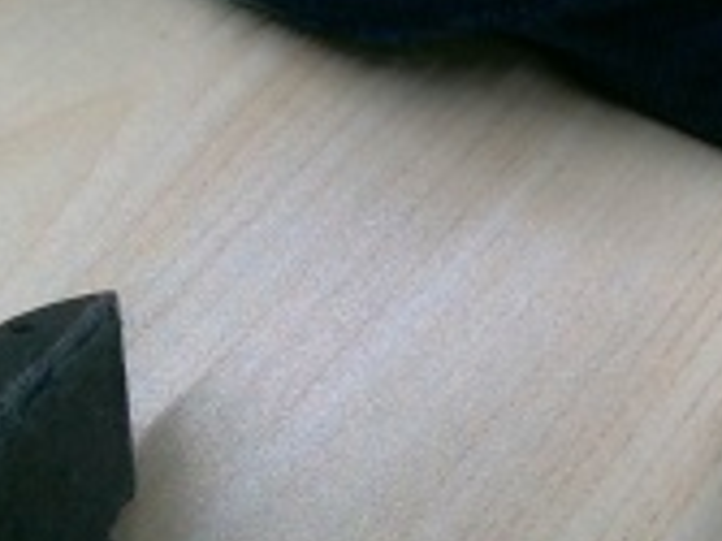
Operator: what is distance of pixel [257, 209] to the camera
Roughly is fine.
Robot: 5 inches.
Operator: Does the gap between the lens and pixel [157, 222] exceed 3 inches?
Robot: Yes.
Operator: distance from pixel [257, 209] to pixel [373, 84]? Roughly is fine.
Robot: 1 inch.
